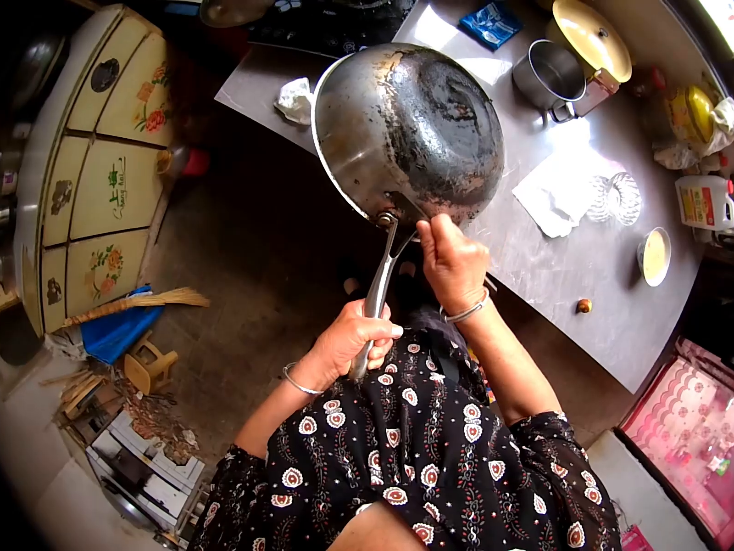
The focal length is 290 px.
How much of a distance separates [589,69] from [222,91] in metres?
0.76

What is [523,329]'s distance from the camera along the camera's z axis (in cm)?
131.4

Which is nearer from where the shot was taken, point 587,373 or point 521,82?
point 521,82

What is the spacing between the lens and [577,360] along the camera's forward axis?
4.453ft

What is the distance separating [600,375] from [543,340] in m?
0.70

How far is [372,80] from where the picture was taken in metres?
0.26

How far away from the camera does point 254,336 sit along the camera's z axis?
1381 millimetres

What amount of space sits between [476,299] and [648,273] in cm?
63.7

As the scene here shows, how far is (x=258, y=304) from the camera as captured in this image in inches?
52.43

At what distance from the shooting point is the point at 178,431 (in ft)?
5.65

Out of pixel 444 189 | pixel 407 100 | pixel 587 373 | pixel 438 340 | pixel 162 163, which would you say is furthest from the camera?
pixel 587 373

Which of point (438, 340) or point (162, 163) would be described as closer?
point (438, 340)

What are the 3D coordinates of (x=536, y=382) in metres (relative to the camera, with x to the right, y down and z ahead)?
(0.210, 0.136, 0.291)

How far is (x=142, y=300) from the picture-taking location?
1082mm

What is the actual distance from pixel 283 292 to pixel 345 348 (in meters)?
1.06

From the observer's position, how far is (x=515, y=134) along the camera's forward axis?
0.46 meters

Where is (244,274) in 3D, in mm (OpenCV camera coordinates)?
(-598, -4, 1299)

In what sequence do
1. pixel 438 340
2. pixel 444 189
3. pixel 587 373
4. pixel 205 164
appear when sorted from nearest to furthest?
pixel 444 189, pixel 438 340, pixel 205 164, pixel 587 373

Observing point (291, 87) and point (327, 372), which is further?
point (291, 87)

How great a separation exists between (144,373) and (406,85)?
1.86 metres

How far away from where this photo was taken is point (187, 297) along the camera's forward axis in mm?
1272

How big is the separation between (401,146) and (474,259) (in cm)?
14.6

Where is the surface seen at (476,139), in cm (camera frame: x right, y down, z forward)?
(13.3, -17.1, 30.7)
